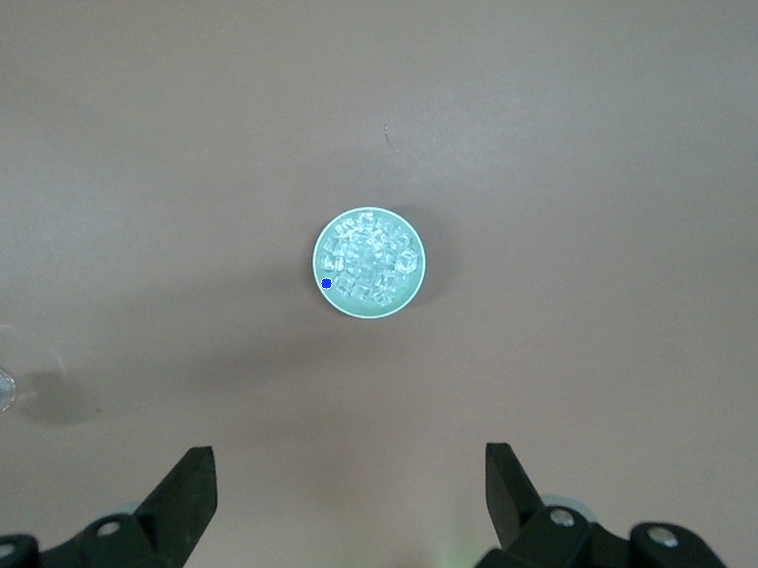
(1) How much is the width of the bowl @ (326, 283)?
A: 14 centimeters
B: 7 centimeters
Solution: A
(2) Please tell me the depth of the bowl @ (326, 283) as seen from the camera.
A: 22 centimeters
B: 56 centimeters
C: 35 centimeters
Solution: B
